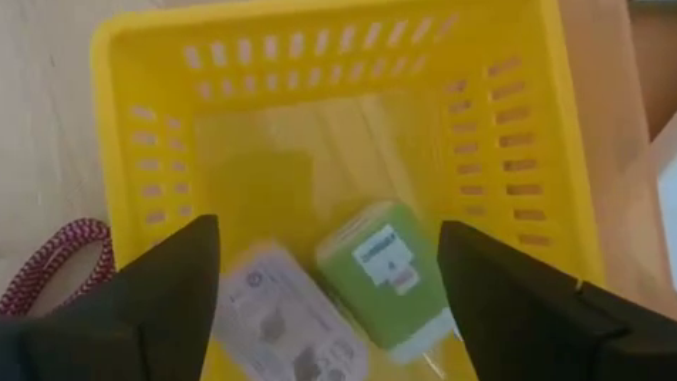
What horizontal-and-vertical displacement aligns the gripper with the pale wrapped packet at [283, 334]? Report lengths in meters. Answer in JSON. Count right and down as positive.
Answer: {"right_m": -0.013, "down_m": 0.026}
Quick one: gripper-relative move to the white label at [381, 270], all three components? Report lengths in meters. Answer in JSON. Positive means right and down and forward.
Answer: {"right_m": 0.014, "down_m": 0.017, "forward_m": 0.014}
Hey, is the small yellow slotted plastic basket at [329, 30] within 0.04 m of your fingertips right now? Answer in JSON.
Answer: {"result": false}
